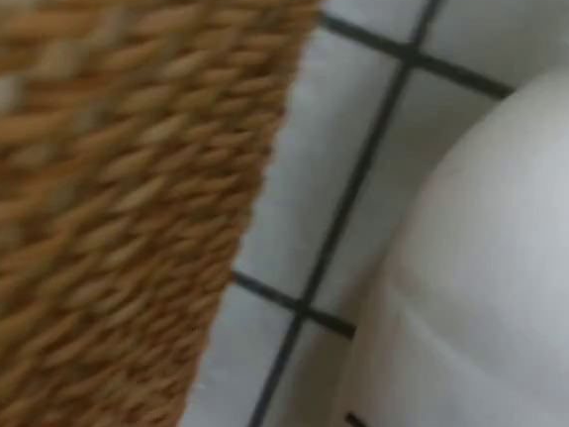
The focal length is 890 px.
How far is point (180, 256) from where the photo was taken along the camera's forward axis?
132 millimetres

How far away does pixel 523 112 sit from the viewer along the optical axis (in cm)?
11.6

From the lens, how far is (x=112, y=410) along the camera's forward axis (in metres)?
0.13

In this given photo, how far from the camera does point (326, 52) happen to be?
154mm

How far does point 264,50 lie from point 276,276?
49 mm

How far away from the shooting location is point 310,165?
15.8cm

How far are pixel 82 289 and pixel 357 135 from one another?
65 mm

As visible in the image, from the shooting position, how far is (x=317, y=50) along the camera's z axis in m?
0.15

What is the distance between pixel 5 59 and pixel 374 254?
9.3 cm

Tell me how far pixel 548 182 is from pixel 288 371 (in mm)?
72

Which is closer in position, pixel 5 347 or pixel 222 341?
pixel 5 347

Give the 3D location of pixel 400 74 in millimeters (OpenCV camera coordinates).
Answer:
(19, -23, 151)

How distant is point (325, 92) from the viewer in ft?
0.51

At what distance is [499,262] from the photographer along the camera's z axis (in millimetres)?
108

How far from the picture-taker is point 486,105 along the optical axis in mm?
147

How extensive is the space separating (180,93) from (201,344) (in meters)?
0.07

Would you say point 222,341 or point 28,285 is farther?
point 222,341

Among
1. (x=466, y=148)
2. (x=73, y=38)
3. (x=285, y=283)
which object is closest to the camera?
(x=73, y=38)

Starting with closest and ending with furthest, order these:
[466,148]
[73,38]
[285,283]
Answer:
[73,38] → [466,148] → [285,283]

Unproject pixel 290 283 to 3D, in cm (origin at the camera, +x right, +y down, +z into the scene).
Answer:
(0.1, 1.3, 16.2)

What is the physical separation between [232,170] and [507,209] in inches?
1.78

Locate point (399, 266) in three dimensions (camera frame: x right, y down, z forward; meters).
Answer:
(0.015, 0.007, 0.120)

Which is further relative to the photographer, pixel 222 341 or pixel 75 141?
pixel 222 341
